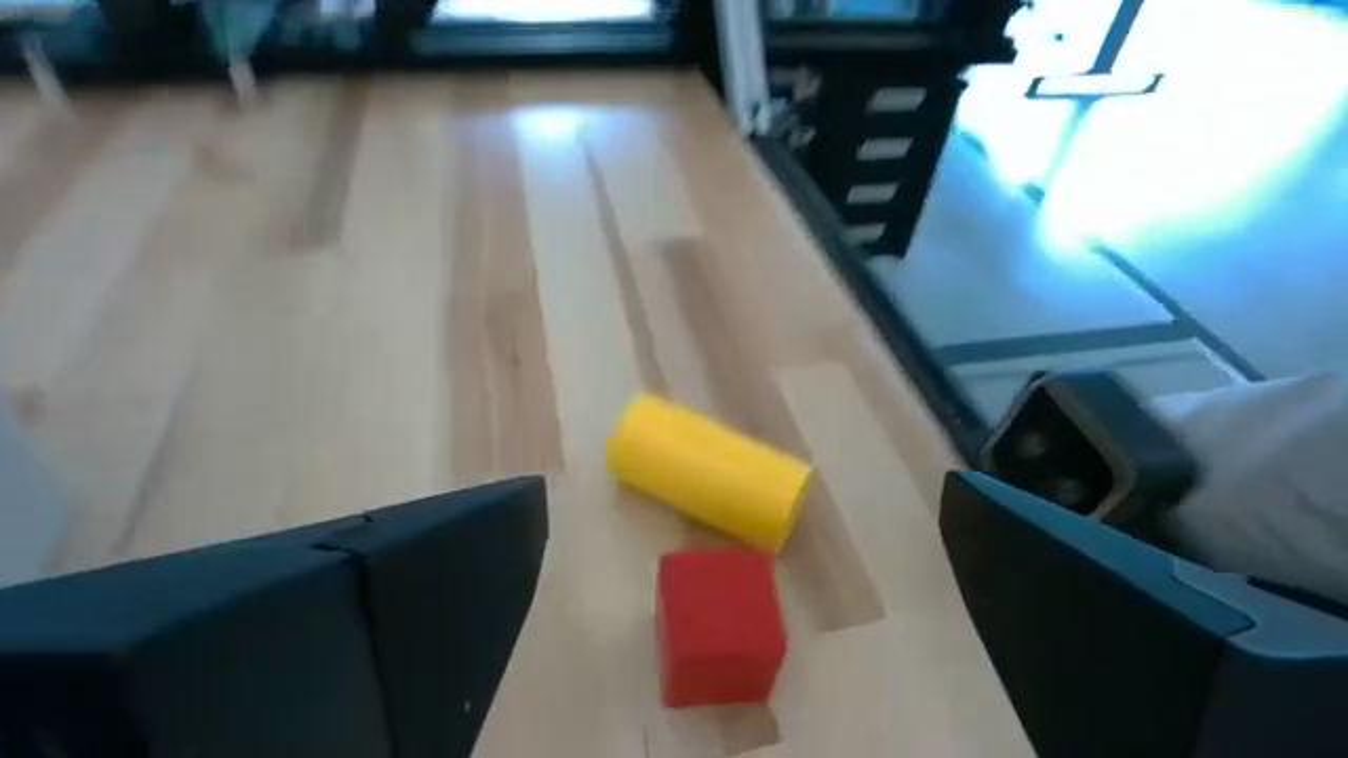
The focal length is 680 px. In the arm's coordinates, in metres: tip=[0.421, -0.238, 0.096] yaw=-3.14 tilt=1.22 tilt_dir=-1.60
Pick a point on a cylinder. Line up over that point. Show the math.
Cylinder: pixel (708, 472)
Where the gripper would land: (688, 753)
Offset right in the image: about 0.003 m
Offset up in the image: about 0.068 m
Image right, in the arm's axes = (cos(yaw), sin(yaw)) = (cos(-3.14), sin(-3.14)) = (-1.000, -0.002)
Image up, in the arm's axes = (-sin(yaw), cos(yaw)) = (0.002, -1.000)
Move = offset right * image right + offset up * image up = 0.003 * (-1.000, -0.002) + 0.068 * (0.002, -1.000) = (-0.003, -0.068) m
Goal = tip + move = (0.421, -0.238) + (-0.003, -0.068) = (0.418, -0.306) m
Length of the move = sqrt((-0.003)^2 + (-0.068)^2) = 0.068 m
Lined up before the move (within 0.02 m)? 0.068 >= 0.02, so no
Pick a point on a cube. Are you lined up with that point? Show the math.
Cube: pixel (719, 620)
Where the gripper would land: (688, 753)
Offset right in the image: about 0.005 m
Offset up in the image: about 0.018 m
Image right, in the arm's axes = (cos(yaw), sin(yaw)) = (cos(-3.14), sin(-3.14)) = (-1.000, -0.002)
Image up, in the arm's axes = (-sin(yaw), cos(yaw)) = (0.002, -1.000)
Move = offset right * image right + offset up * image up = 0.005 * (-1.000, -0.002) + 0.018 * (0.002, -1.000) = (-0.005, -0.018) m
Goal = tip + move = (0.421, -0.238) + (-0.005, -0.018) = (0.416, -0.256) m
Length of the move = sqrt((-0.005)^2 + (-0.018)^2) = 0.019 m
Lined up (within 0.02 m)? 0.019 < 0.02, so yes
